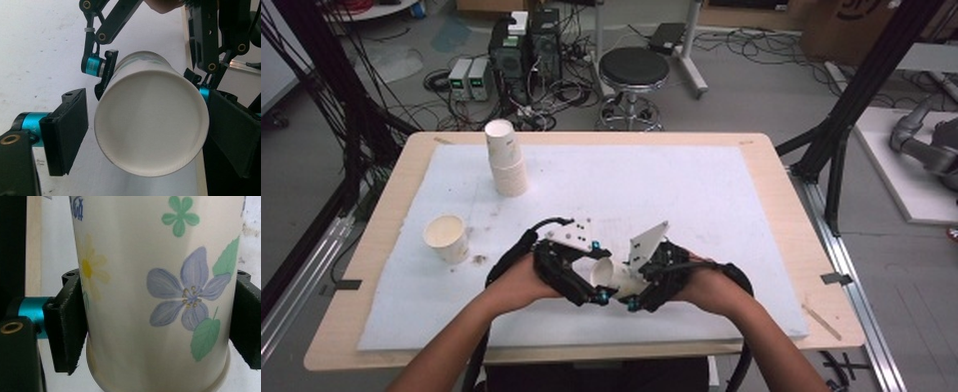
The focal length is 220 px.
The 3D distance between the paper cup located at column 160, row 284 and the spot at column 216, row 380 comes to 0.051 m.
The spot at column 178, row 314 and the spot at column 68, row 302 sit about 0.038 m from each other.
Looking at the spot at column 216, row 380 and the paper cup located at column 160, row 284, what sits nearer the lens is the paper cup located at column 160, row 284.
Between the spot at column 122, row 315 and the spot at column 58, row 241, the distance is 0.132 m.
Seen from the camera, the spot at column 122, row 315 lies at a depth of 0.072 m.
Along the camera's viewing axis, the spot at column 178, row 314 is 0.070 m out.
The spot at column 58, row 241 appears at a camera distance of 0.182 m.
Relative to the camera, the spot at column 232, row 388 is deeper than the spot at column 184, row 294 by 0.091 m.
